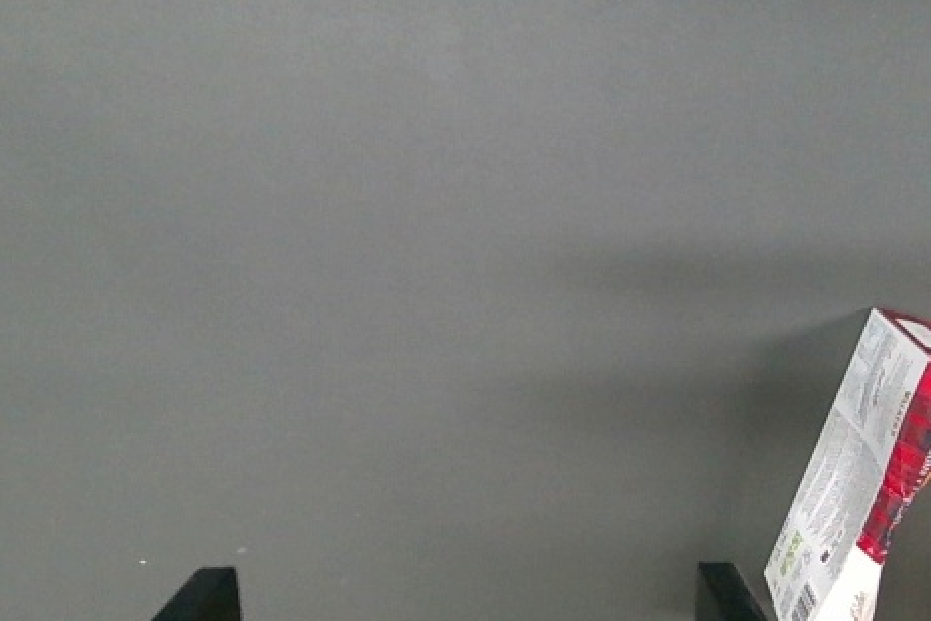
### What's the approach-axis offset to the red cookie box near (877,480) from the fingertips?
1) 14.0 centimetres 2) 27.6 centimetres 3) 10.0 centimetres 4) 19.7 centimetres
2

### What lateral offset do the fingertips have to make up to be aligned with the red cookie box near (877,480)?
1) 22.1 centimetres right 2) 22.1 centimetres left
1

